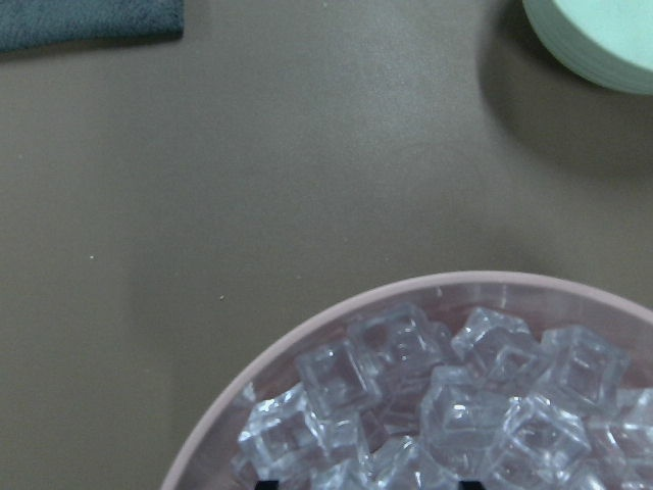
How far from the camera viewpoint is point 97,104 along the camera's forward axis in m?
0.253

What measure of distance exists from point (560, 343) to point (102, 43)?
26.7 centimetres

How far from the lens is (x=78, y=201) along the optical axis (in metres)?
0.245

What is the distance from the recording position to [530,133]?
0.244 meters

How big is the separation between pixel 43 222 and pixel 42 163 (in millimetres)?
31

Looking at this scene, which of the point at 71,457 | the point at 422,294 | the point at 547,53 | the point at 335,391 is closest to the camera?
the point at 422,294

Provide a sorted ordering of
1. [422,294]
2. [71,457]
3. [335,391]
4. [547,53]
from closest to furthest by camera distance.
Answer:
[422,294]
[335,391]
[71,457]
[547,53]

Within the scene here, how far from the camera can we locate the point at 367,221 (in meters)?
0.240

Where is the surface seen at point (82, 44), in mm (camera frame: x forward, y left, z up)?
(258, 135, 109)

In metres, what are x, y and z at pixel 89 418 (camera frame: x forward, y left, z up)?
(0.229, 0.116, -0.085)

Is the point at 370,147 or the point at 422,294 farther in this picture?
the point at 370,147

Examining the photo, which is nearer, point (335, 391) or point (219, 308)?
point (335, 391)

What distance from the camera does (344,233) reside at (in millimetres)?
239

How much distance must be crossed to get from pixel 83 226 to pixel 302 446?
0.162m

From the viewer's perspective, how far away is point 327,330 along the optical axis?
0.480ft

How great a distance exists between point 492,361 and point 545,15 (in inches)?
5.84

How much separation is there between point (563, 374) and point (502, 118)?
5.46 inches

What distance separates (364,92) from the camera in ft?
0.819

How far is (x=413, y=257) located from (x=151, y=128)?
153mm

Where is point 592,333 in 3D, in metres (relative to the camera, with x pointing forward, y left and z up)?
(0.153, -0.086, -0.029)

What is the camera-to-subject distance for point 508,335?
0.163m

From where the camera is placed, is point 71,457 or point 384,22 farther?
point 384,22

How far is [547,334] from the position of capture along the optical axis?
16.0 centimetres
